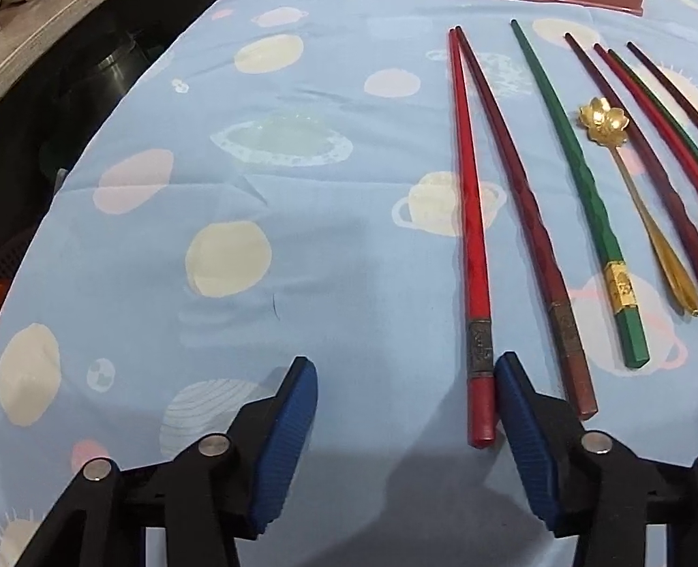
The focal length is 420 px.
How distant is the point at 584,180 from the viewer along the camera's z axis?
15.5 centimetres

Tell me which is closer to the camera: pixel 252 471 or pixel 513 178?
pixel 252 471

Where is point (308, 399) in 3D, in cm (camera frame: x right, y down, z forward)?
(-1.2, 3.3, 11.6)

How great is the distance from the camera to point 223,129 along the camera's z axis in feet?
0.657

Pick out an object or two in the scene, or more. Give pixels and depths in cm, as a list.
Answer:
- gold flower spoon (639, 192): 15.1 cm
- blue tablecloth (264, 255): 15.7 cm

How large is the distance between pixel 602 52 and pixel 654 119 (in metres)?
0.071

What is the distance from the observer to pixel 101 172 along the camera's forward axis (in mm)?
200

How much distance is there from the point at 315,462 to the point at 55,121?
1.903ft

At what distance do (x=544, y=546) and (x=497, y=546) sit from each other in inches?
0.56

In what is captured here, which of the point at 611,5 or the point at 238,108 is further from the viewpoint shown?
the point at 611,5

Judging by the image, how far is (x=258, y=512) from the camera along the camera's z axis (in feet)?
0.229

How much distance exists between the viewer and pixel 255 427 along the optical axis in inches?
3.50

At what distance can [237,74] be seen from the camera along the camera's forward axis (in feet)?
0.750

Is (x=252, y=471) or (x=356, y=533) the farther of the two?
(x=356, y=533)

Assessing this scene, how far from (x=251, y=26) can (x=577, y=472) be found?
32.6 centimetres

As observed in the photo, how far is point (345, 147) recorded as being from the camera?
0.596 ft

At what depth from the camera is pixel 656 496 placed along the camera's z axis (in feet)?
0.188

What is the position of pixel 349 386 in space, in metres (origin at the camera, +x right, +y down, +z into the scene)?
(0.000, 0.032, 0.128)
